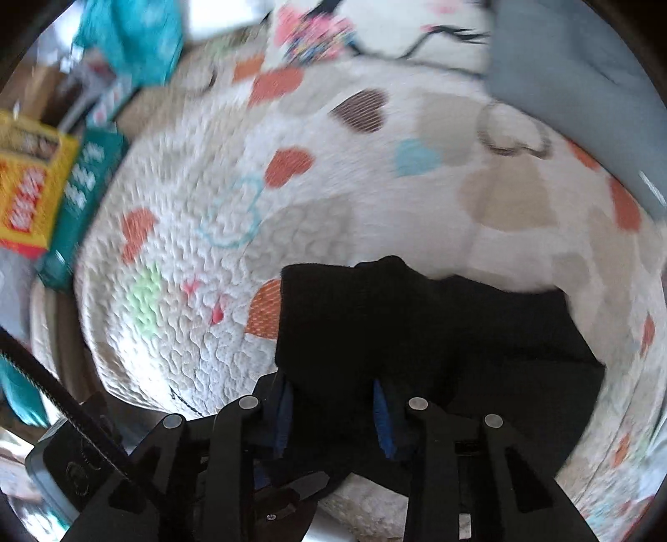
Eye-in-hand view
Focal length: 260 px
Measure the surface at (x=253, y=119) to the surface at (x=501, y=282), straight line.
1) 17.5 centimetres
2) 37.5 centimetres

2) 37.5 centimetres

depth check: the surface at (x=462, y=222) vs the surface at (x=253, y=119), which is farther
1) the surface at (x=253, y=119)
2) the surface at (x=462, y=222)

1) the surface at (x=253, y=119)

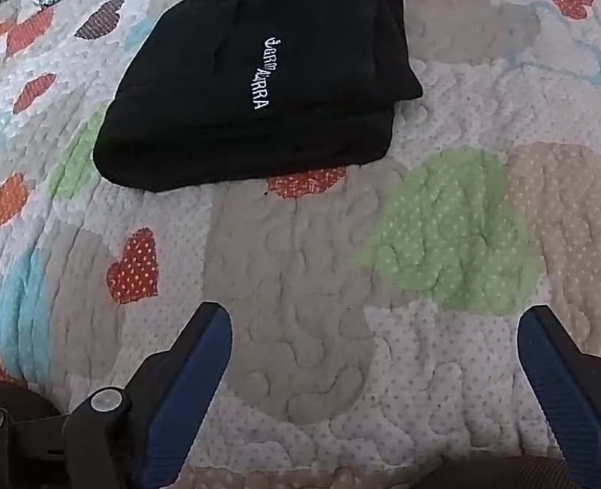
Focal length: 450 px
Measure the surface at (x=18, y=229) to the surface at (x=417, y=222), straight line.
1) 29.4 centimetres
2) 20.6 centimetres

1) 29.4 centimetres

depth check: the surface at (x=330, y=209) vs the surface at (x=18, y=229), which is farther
1) the surface at (x=18, y=229)
2) the surface at (x=330, y=209)

1) the surface at (x=18, y=229)

